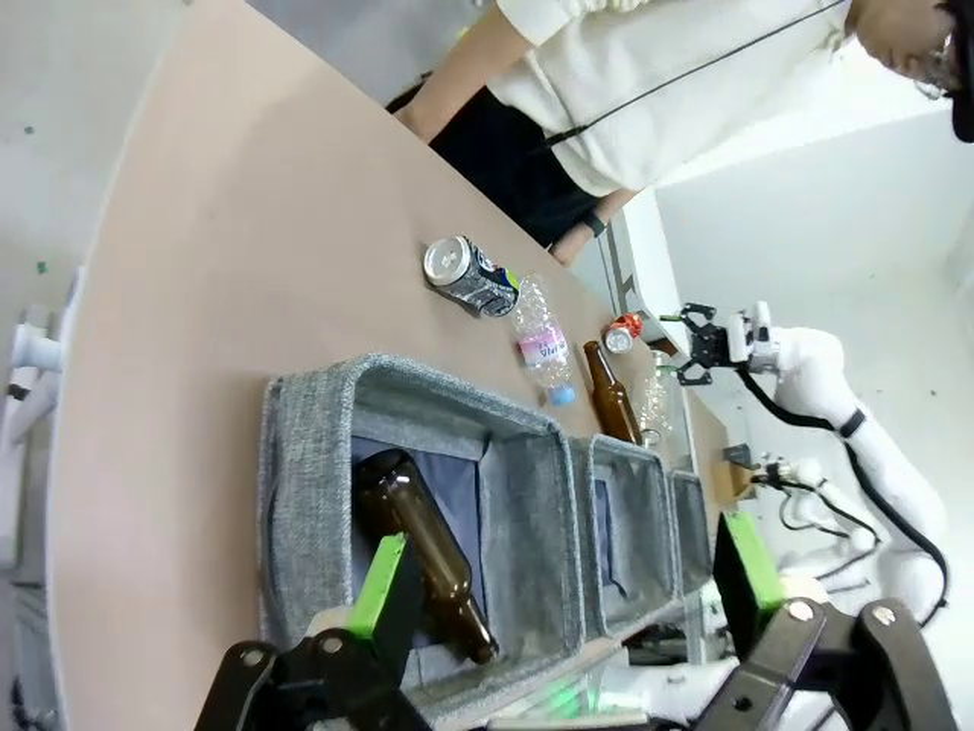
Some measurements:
Would a 3 cm slot accommodate the patterned can at (x=458, y=267) widthwise? Write 1 for yes and 0 for no.
Answer:
0
